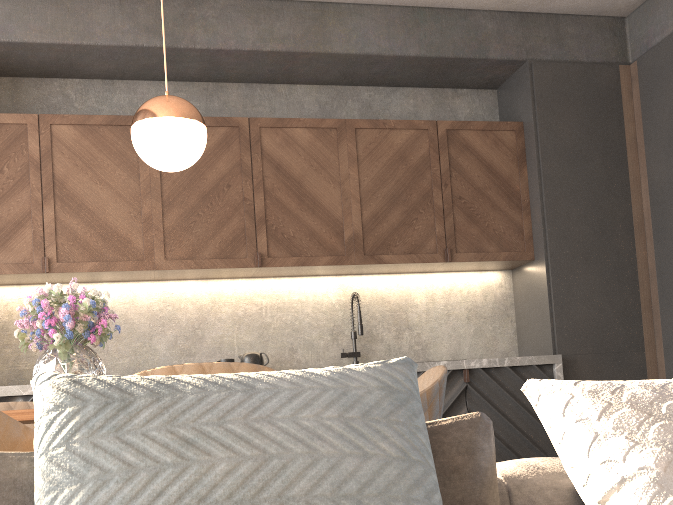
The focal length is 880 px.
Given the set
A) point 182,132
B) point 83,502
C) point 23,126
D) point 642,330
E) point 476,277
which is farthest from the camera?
point 476,277

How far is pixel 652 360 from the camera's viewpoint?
526 cm

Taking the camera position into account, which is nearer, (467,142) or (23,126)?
(23,126)

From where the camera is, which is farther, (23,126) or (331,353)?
(331,353)

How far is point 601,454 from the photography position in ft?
4.24

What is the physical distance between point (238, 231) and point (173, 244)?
37 cm

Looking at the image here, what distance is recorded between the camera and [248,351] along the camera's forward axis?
17.3 ft

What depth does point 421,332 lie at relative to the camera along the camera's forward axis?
5.51 metres

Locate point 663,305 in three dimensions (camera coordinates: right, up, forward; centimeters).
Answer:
(196, -31, 521)

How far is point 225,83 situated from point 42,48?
109 cm

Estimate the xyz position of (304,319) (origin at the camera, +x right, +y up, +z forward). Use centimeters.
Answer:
(-19, -41, 537)

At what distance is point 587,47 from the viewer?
5.59 m

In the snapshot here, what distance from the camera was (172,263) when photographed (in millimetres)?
4918

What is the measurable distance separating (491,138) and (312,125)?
1114 mm

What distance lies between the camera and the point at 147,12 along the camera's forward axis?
5.02 metres

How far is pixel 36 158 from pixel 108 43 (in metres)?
0.73

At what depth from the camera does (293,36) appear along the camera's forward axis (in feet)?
17.0

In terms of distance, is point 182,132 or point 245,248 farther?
point 245,248

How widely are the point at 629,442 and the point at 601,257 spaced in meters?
4.21

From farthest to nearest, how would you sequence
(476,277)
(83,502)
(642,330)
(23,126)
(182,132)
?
1. (476,277)
2. (642,330)
3. (23,126)
4. (182,132)
5. (83,502)

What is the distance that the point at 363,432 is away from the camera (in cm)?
109

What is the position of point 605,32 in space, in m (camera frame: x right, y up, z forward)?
(1.68, 1.36, 5.64)

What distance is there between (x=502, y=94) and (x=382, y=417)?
500cm
